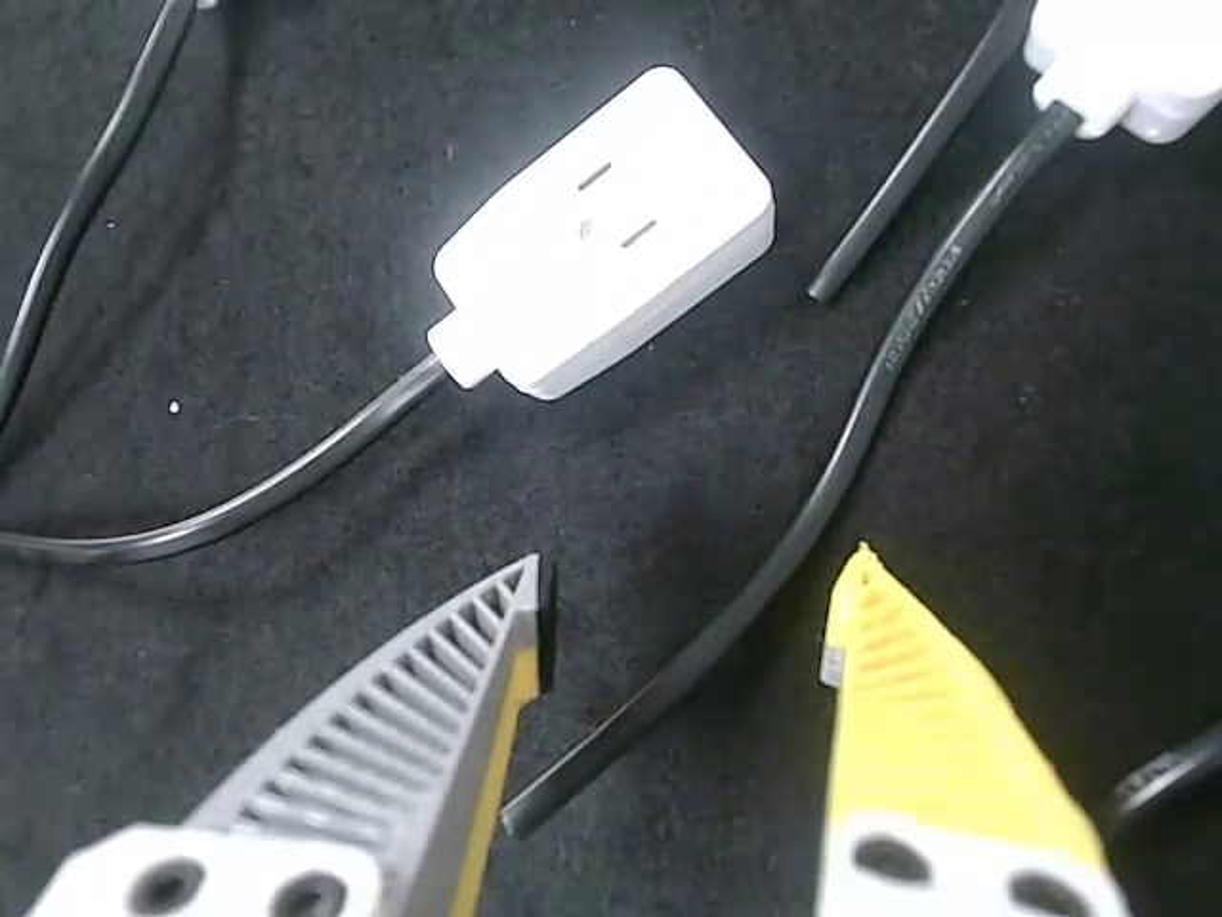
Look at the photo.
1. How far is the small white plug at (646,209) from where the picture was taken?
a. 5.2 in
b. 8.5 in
a.
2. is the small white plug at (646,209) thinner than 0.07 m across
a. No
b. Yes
b.
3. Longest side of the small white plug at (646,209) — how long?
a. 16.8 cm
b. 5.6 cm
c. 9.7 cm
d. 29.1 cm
b.
